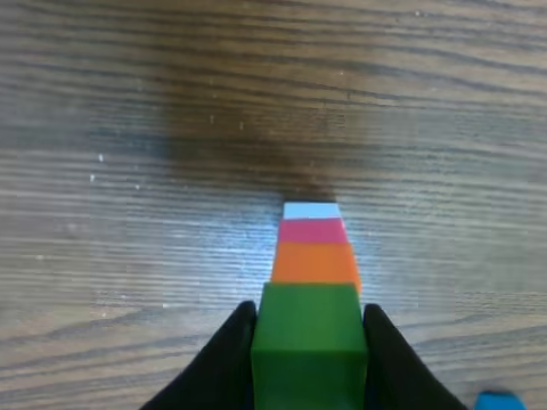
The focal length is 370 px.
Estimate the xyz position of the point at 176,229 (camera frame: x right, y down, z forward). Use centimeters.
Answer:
(-4.7, 1.2, 18.6)

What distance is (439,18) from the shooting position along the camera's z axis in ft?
0.494

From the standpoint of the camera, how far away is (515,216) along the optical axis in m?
0.176

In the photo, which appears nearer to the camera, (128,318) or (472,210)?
(472,210)

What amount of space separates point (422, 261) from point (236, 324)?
0.132m

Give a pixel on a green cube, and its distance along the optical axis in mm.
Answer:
(309, 331), 86 mm

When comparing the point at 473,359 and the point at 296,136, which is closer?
the point at 296,136

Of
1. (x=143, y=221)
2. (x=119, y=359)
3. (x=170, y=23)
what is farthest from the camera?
(x=119, y=359)

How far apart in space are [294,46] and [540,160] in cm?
12.8

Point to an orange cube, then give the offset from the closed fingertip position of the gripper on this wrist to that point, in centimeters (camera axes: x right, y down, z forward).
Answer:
(317,264), offset (0.4, -1.1, 2.0)

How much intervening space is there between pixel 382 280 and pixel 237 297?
7.6 centimetres

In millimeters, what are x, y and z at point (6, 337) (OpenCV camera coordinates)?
(-141, 71, 210)

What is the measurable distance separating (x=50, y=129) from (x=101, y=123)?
23 mm

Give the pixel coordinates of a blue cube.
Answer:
(499, 401)

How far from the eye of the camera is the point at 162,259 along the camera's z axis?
0.192 meters

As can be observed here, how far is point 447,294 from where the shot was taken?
7.54 inches

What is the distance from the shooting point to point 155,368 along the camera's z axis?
0.213 meters

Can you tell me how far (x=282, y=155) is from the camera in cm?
17.2

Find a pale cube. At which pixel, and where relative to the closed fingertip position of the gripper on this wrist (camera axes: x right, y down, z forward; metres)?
(311, 211), offset (0.008, -0.027, 0.071)

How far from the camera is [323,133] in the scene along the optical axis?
16.8 cm

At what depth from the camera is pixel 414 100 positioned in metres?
0.161
